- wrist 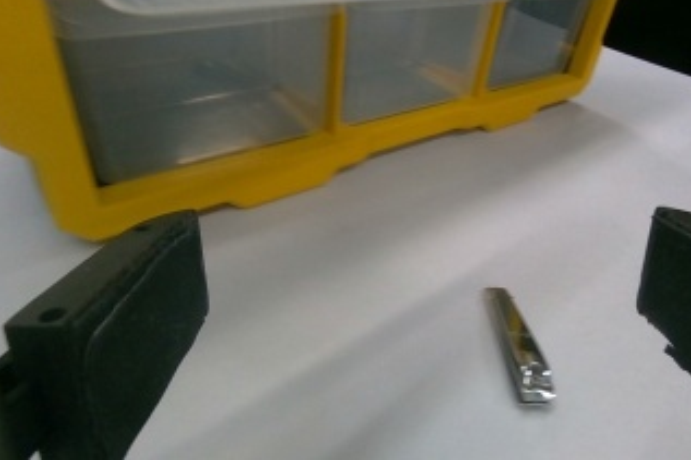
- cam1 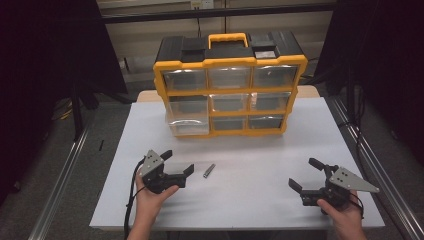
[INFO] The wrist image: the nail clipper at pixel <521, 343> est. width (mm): 13
